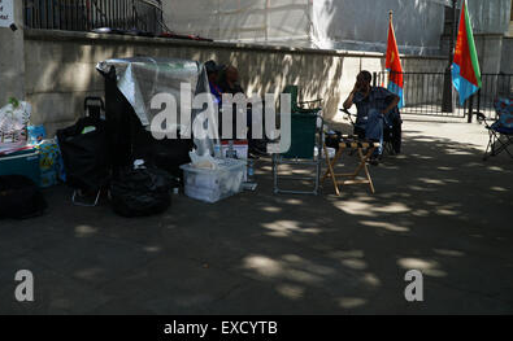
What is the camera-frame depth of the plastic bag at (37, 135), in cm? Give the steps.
Edge pixels: (36, 124), (36, 144)
Physical span across the view ≈ 24.6 cm
Span in pixels = 144 - 124 = 20 px
Focal length ≈ 480 px
Distance = focal length * physical span / span in pixels = 480 * 24.6 / 20 = 590.4 cm
